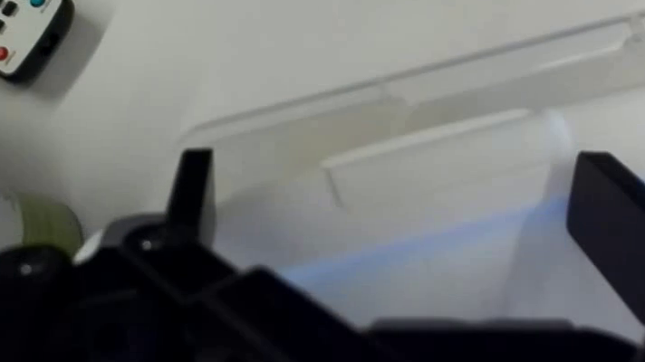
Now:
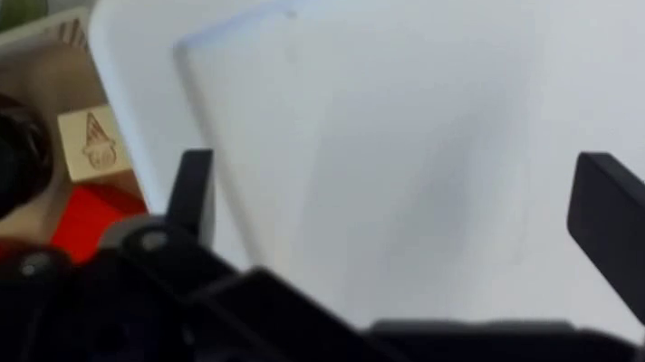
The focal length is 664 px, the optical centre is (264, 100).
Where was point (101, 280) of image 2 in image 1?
on the gripper
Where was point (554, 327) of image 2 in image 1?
on the gripper
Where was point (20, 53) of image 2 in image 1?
hidden
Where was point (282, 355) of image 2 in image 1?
on the gripper
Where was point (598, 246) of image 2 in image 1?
on the gripper
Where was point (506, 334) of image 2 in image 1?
on the gripper
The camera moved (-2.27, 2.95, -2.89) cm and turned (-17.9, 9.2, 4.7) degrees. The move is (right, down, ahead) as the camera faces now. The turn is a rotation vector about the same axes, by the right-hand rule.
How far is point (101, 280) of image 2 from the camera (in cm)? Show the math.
In image 1: it moves with the camera, so can't triangulate
Estimated depth ≈ 11.3 cm
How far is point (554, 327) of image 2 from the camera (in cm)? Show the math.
In image 1: it moves with the camera, so can't triangulate
Estimated depth ≈ 9.8 cm
